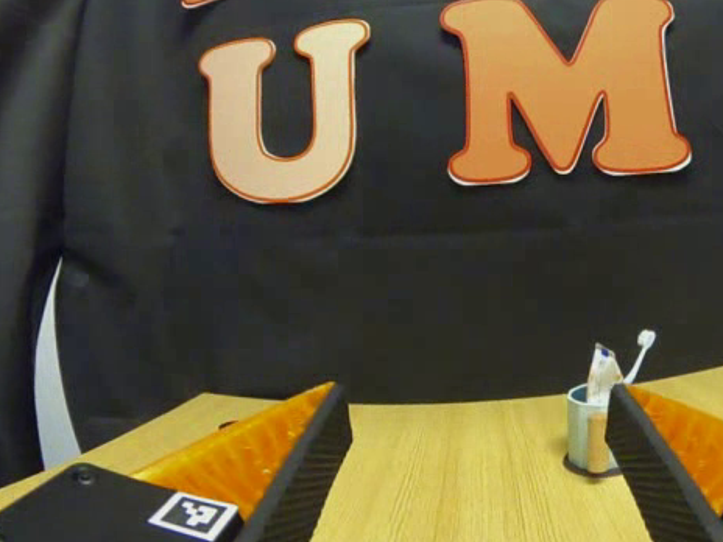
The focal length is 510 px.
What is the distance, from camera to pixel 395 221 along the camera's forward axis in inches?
32.57

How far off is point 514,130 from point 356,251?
1.164 feet

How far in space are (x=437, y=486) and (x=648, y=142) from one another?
0.680m

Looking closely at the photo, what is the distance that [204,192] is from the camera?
0.894m

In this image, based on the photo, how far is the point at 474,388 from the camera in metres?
0.858

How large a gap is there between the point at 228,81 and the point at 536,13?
577mm

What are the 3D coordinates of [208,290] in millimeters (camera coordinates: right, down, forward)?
(-296, 52, 931)

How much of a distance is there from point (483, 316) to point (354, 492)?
420 millimetres

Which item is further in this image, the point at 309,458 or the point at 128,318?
the point at 128,318

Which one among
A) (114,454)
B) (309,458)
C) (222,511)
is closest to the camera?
(222,511)

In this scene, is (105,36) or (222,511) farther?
(105,36)

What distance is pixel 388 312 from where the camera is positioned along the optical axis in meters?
0.863

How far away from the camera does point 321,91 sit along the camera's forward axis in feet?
2.646

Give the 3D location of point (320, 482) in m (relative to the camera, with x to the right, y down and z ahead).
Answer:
(-0.014, 0.066, 0.126)

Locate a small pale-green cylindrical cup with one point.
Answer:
(585, 432)

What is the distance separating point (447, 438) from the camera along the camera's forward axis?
0.681m

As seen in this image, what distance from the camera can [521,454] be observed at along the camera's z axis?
0.589m

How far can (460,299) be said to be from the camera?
32.70 inches
